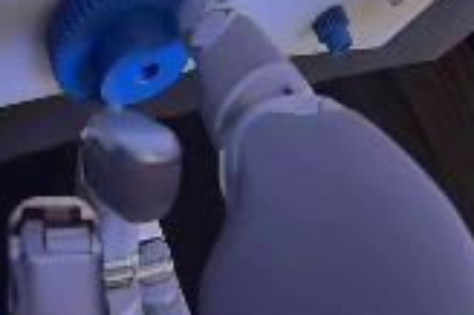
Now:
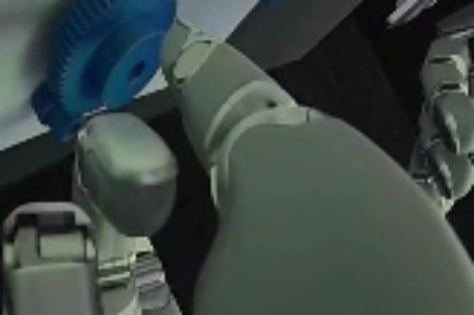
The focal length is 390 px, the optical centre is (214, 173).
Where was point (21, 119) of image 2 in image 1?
[294, 38]
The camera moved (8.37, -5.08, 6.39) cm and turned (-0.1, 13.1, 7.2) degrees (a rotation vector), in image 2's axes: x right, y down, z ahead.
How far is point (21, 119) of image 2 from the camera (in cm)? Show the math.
Match in image 1: (294, 38)
Lens distortion: too large to triangulate
Depth ≈ 18.2 cm
